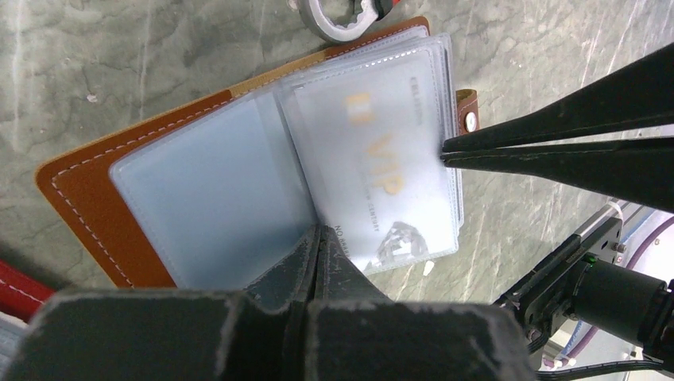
Query: If the photo were mistakenly rotated 180 degrees and then flipped left-to-right, which side of centre would the red stitched cover at pixel (24, 294) be on, left or right?
Result: left
Query: From the viewpoint of someone looking back toward the camera, is the red stitched cover at pixel (24, 294) on their left or right?
Result: right
